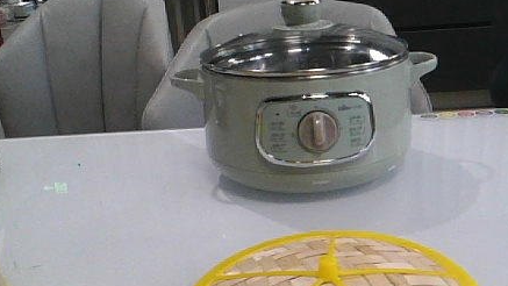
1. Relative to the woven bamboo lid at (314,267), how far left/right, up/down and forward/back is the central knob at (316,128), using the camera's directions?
4 millimeters to the right; 118 millimeters up; 137 millimeters forward.
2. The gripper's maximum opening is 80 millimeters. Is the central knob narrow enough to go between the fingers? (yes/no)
Yes.
